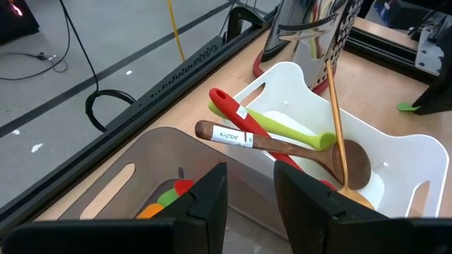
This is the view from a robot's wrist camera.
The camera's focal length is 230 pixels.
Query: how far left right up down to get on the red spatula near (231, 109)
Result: 0.3in left; 0.2in up
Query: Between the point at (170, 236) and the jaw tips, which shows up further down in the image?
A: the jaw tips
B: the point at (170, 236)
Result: B: the point at (170, 236)
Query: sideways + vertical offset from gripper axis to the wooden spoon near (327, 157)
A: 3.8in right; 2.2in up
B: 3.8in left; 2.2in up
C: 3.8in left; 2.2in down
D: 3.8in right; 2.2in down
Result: D: 3.8in right; 2.2in down
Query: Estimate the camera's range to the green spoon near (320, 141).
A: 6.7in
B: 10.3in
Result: B: 10.3in
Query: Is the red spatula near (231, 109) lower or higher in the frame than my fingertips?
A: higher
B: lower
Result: A: higher
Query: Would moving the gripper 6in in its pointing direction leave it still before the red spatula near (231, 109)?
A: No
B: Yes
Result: A: No
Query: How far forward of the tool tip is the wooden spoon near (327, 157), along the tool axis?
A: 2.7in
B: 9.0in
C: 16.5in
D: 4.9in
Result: D: 4.9in
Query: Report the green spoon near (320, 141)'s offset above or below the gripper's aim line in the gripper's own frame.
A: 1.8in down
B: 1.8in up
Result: A: 1.8in down
